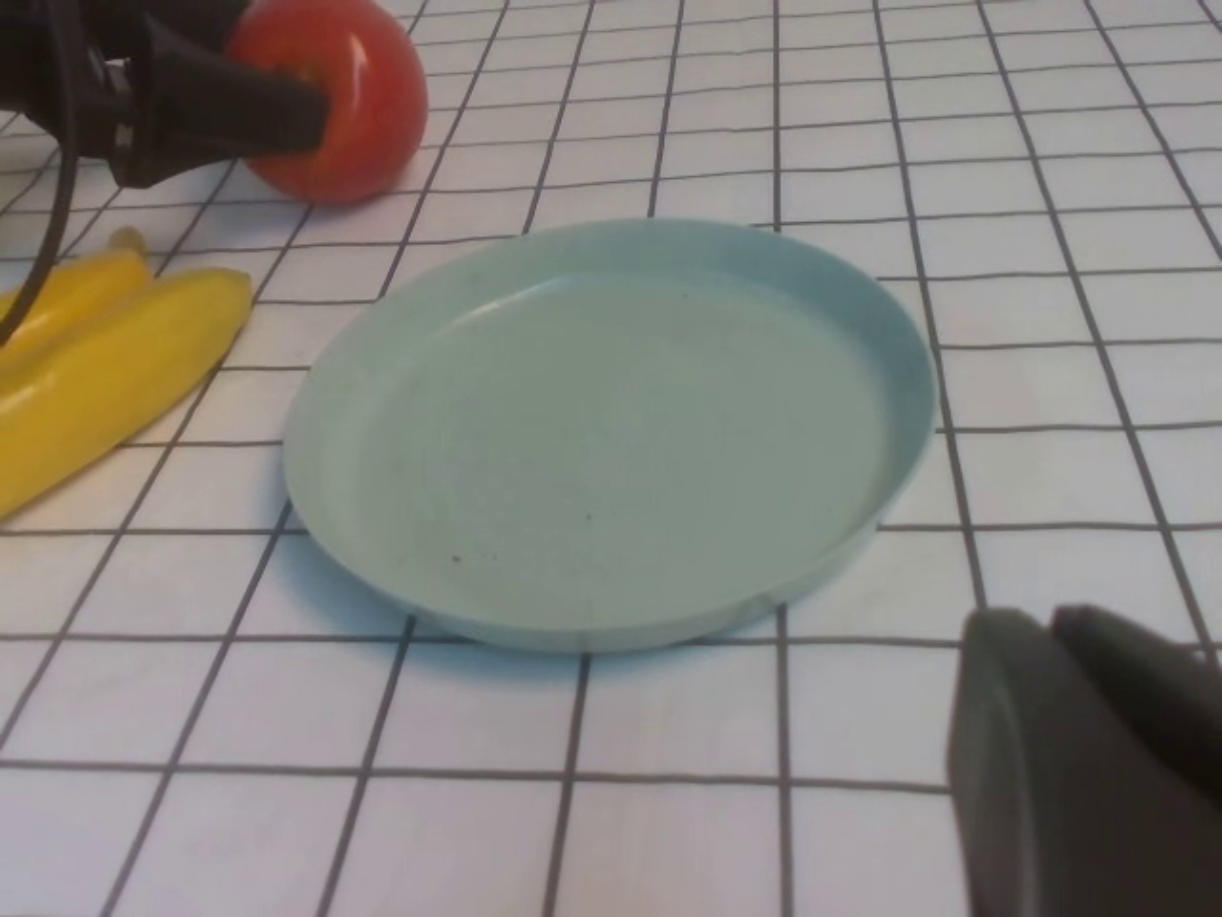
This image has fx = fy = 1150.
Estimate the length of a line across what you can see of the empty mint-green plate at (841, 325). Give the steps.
Physical size ≈ 18.3 cm
Edges: (287, 436), (928, 436)
Apparent size = 928 - 287 = 641 px
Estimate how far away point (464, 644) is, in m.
0.300
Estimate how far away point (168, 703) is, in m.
0.298
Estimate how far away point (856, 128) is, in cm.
49.3
